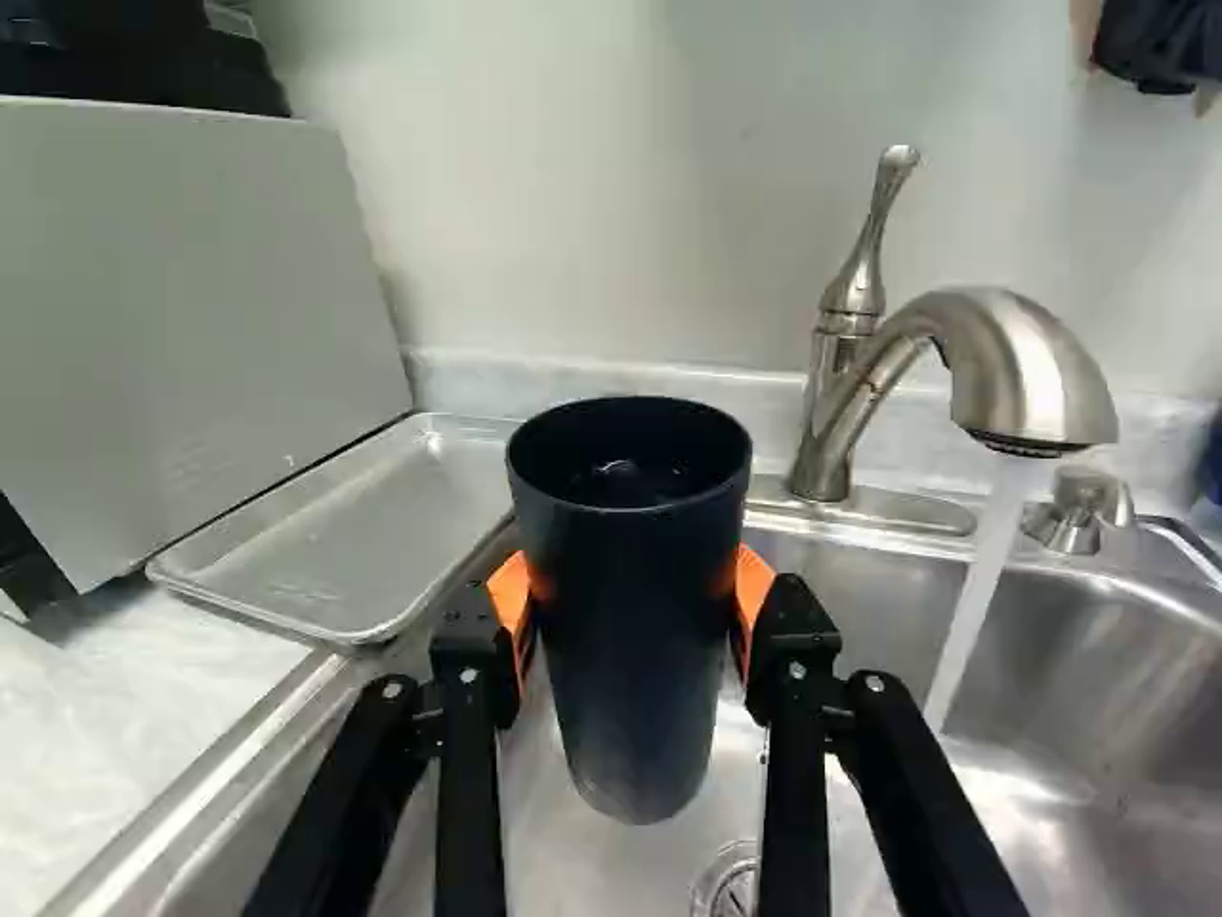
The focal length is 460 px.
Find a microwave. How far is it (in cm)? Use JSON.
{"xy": [191, 323], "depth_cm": 33.9}
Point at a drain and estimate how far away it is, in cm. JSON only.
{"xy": [724, 881], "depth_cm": 35.8}
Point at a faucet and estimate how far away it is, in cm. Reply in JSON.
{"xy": [1030, 381], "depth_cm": 16.5}
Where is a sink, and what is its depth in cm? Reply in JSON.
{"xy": [867, 593], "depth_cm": 39.2}
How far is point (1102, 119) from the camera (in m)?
0.32
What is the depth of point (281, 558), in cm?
37.5
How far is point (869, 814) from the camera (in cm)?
11.1
